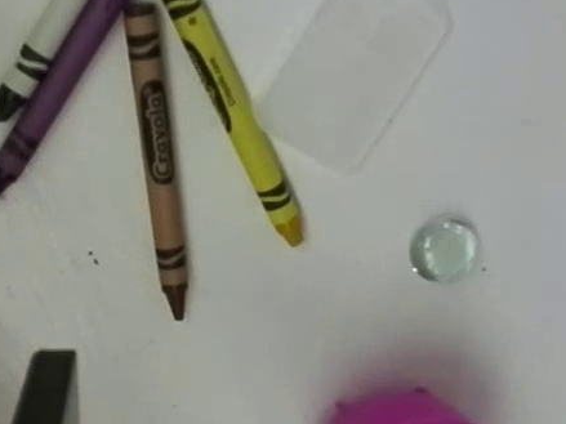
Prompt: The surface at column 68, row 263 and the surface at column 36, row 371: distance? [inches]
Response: ~4.9 in

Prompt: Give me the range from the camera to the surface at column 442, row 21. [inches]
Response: About 10.4 in.

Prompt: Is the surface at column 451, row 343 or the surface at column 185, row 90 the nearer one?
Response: It's the surface at column 185, row 90.

